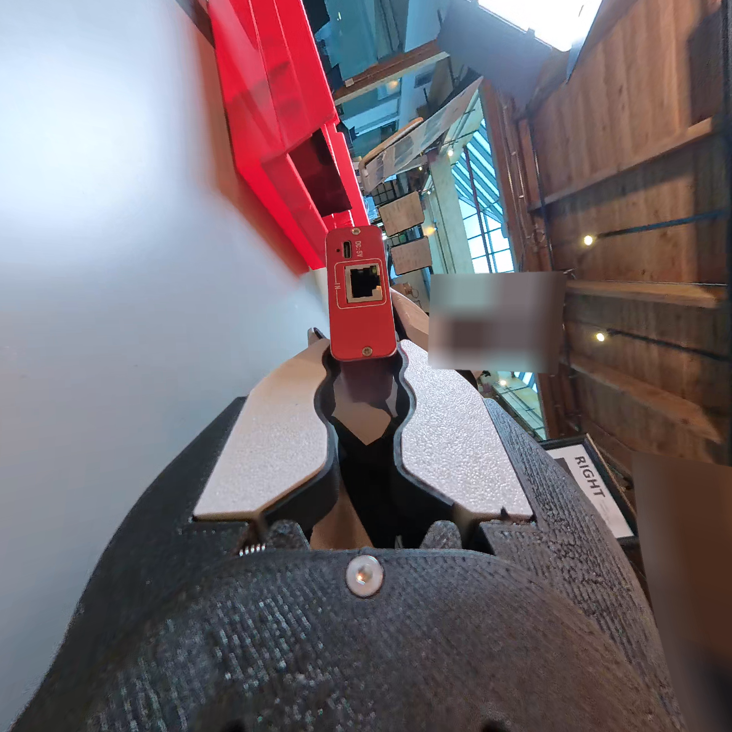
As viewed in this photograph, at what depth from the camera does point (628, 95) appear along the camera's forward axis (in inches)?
113.71

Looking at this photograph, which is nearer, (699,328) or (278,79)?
(278,79)

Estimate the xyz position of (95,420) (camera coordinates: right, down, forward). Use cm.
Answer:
(-9.1, 1.8, 10.3)

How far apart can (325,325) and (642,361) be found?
465.9 centimetres

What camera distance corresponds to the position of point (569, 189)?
3.696 meters

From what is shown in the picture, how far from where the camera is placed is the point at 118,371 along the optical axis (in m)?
0.116

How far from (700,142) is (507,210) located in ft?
8.295

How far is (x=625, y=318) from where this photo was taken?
12.323 ft

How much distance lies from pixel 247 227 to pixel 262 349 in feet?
0.406

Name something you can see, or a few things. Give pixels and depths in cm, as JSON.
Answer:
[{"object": "switch", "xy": [358, 296], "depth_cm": 11.4}]

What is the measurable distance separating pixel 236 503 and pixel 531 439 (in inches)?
2.87

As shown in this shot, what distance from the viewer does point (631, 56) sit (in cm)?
274.6

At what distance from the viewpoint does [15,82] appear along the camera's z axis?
11.0cm

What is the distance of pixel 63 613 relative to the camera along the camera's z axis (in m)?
0.081

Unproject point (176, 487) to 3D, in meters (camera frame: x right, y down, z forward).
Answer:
(-0.042, 0.027, 0.068)

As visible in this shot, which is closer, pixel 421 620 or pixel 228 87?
pixel 421 620

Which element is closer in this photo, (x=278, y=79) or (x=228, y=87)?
(x=278, y=79)

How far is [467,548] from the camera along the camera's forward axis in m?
0.066
